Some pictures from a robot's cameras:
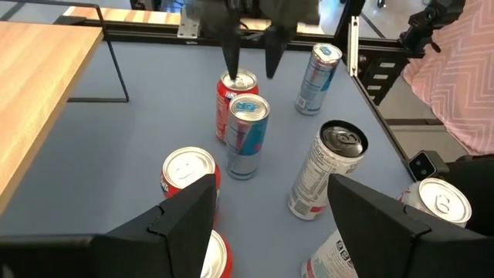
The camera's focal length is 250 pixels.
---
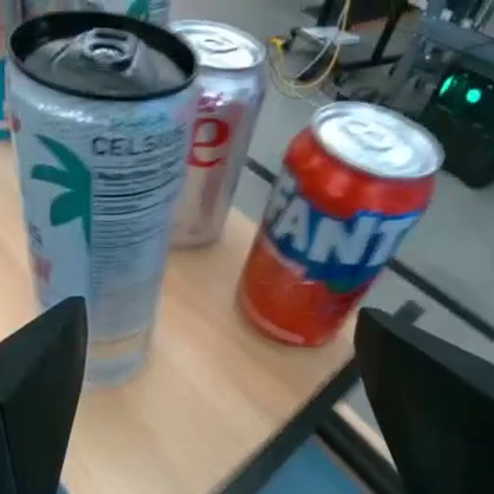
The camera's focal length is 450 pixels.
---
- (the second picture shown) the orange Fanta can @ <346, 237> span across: 0.061 m
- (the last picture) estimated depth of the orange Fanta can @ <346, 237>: 0.186 m
